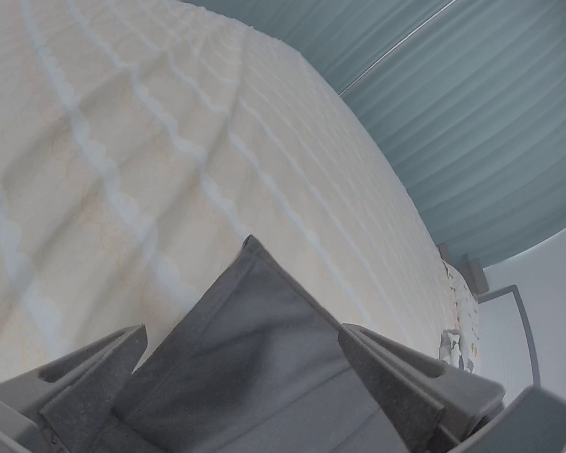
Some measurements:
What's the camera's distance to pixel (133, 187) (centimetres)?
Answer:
~12cm
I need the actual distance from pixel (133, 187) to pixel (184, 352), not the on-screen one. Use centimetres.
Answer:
~12cm
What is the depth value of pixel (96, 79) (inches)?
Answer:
~5in
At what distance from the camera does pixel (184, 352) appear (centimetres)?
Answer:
~10cm
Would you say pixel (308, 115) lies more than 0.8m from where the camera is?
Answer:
Nope
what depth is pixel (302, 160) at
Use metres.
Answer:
~0.32m
